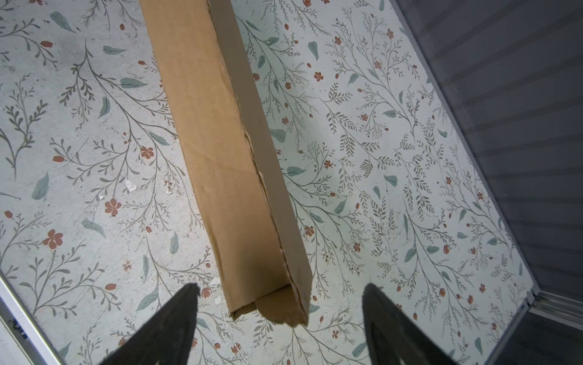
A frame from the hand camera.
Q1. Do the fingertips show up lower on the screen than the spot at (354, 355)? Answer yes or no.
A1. No.

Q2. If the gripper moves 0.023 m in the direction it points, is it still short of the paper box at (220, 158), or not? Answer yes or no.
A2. yes

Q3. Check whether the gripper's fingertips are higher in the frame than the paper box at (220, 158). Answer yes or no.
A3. No.

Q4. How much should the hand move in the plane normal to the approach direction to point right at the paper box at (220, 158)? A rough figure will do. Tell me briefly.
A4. You'd go 0.03 m left and 0.04 m up.

